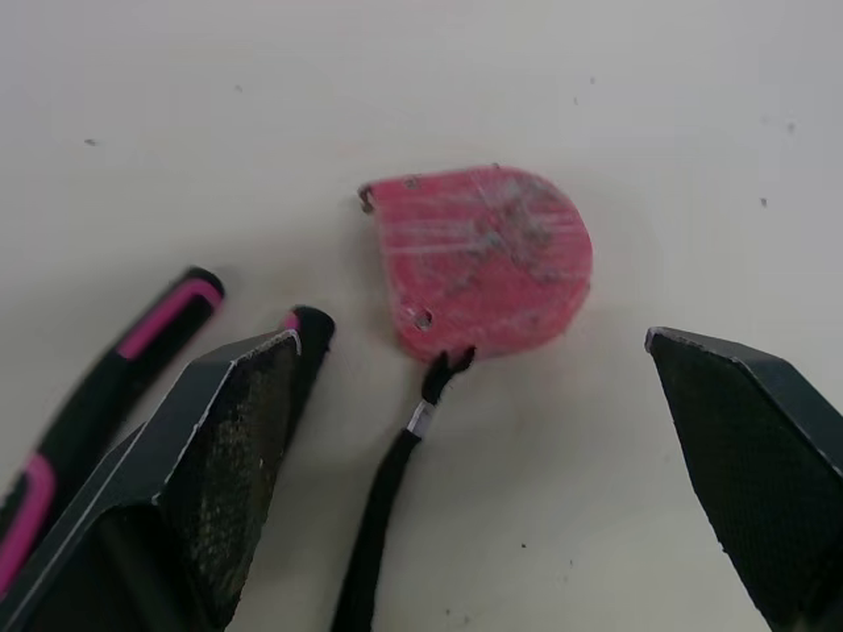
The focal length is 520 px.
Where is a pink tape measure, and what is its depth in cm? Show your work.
Position in the image: (488, 246)
Endpoints: (388, 276), (591, 242)
Apparent span = √((591 - 388)² + (276 - 242)²) = 206 px
Physical span ≈ 5.5 cm
Depth = focal length × physical span / apparent span = 520 × 5.5 / 206 = 13.9 cm
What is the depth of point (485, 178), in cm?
15.0
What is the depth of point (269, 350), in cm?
8.5
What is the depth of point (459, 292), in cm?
13.0
